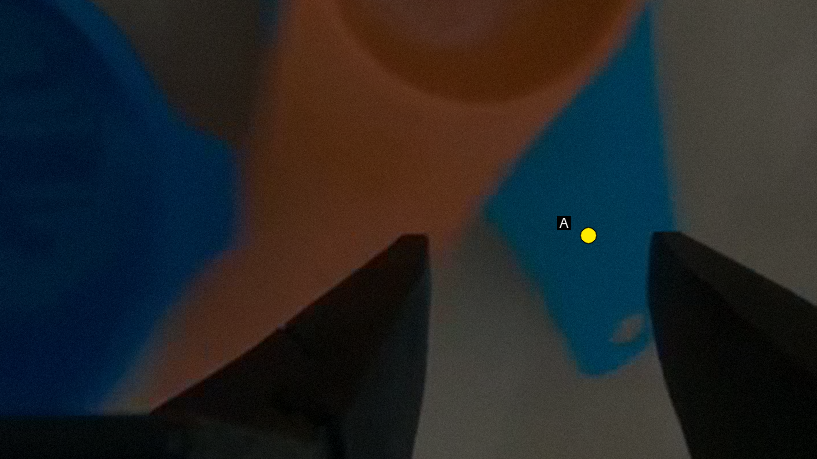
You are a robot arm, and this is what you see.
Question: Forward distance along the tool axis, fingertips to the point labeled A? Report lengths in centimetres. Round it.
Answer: 6 cm.

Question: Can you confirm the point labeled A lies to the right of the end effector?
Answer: Yes.

